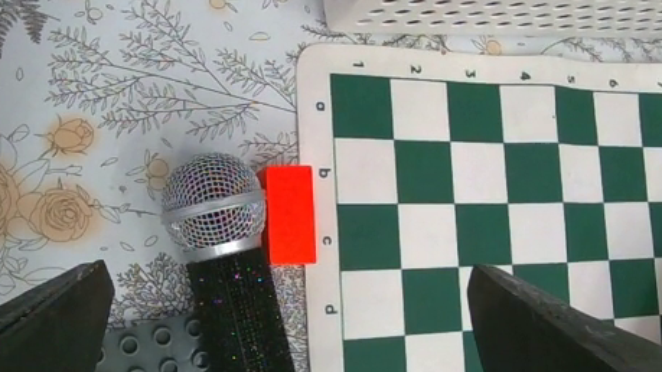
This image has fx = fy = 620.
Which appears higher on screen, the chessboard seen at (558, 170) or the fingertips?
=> The chessboard seen at (558, 170).
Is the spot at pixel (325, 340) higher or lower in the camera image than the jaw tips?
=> Lower.
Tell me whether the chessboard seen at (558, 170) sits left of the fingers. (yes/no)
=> No.
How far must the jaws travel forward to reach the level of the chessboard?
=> About 7.2 inches.
